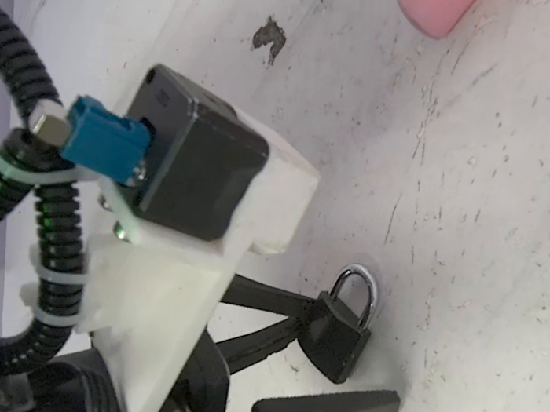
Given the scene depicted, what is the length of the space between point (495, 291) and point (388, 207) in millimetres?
64

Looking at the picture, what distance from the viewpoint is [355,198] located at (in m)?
0.255

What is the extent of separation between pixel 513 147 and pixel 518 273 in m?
0.045

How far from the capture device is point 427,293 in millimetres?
214

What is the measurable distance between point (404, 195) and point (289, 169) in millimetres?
102

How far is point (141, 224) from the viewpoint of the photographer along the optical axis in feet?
0.443

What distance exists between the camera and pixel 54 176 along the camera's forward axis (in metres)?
0.132

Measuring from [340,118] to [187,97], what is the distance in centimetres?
14.9

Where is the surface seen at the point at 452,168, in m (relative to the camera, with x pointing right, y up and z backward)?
(0.074, 0.014, -0.214)

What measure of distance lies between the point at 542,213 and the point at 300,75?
158 mm

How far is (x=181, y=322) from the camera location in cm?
15.4

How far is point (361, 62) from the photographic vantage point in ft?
0.865

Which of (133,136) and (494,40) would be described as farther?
(494,40)

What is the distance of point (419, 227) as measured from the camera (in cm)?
22.2

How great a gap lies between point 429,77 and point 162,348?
6.03 inches

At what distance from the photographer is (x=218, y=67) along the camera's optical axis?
36.7 centimetres

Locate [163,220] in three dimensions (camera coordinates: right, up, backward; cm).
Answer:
(-2.6, -0.4, -13.7)

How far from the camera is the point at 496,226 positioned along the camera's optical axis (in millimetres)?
194

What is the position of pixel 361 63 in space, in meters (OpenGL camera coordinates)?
(0.043, 0.064, -0.265)
